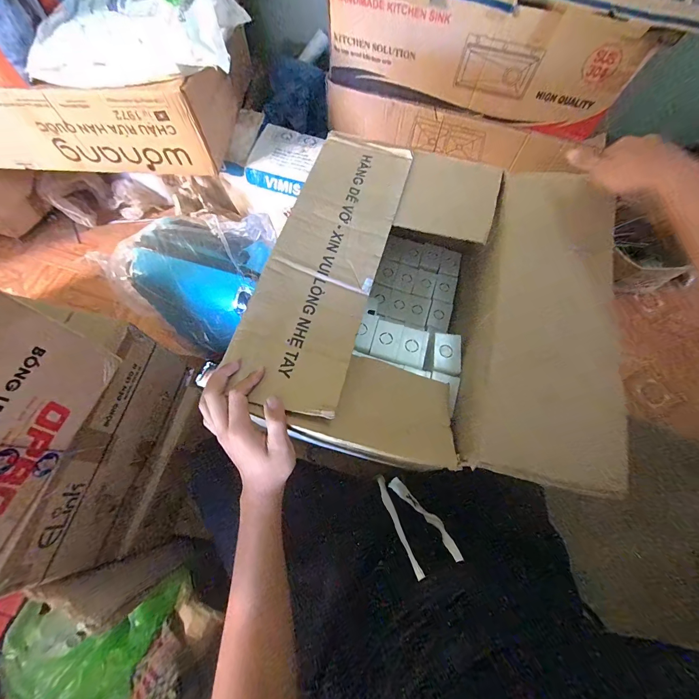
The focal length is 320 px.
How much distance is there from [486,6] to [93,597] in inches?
57.92

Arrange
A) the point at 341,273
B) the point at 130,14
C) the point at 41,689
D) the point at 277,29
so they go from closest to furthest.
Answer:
1. the point at 341,273
2. the point at 41,689
3. the point at 130,14
4. the point at 277,29

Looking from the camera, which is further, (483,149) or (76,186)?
(76,186)

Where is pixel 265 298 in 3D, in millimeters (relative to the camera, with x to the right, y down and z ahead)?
(-109, -67, 417)

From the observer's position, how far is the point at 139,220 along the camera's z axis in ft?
4.712

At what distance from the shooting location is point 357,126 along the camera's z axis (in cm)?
108.5

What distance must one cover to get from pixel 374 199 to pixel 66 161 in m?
1.144

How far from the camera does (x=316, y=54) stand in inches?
51.52

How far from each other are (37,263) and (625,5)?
202.4 cm

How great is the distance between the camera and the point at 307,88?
1338 millimetres

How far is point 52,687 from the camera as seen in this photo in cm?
52.5

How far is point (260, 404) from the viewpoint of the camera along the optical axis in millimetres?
358

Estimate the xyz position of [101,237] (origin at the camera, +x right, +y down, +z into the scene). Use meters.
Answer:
(-1.058, -0.478, 1.371)

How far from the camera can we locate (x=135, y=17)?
777mm

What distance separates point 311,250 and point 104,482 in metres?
0.521

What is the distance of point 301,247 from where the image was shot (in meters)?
0.457

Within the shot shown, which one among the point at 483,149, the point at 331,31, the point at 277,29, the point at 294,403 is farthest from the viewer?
the point at 277,29

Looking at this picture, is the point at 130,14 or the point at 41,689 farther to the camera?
the point at 130,14

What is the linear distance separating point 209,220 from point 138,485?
1.849ft

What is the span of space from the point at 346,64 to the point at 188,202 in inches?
29.19

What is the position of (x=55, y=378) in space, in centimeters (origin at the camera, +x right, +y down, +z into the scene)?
(-37.4, 3.6, 40.8)

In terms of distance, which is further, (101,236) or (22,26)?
(101,236)

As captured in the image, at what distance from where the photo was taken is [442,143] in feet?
3.455
